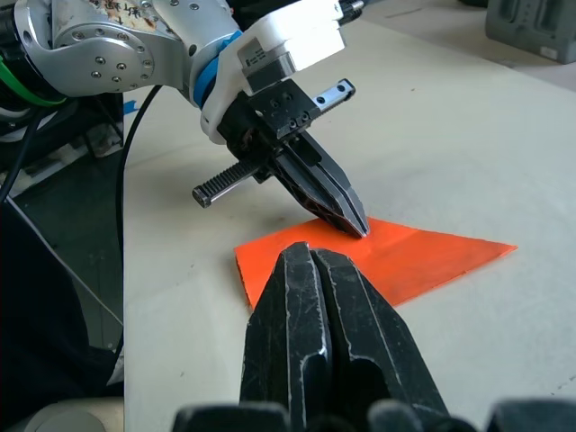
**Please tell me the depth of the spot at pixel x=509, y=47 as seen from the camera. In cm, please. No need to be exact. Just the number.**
33

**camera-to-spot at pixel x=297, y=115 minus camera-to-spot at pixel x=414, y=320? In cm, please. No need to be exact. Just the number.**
4

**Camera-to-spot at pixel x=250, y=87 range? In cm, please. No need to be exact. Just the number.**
17

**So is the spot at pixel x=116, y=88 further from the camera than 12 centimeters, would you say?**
yes

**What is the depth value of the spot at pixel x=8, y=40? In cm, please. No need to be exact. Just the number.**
19

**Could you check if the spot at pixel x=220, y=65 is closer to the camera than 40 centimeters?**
yes

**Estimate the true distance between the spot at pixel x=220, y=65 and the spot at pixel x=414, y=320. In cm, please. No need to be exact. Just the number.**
15

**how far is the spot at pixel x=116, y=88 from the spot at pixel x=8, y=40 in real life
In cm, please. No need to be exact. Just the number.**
6

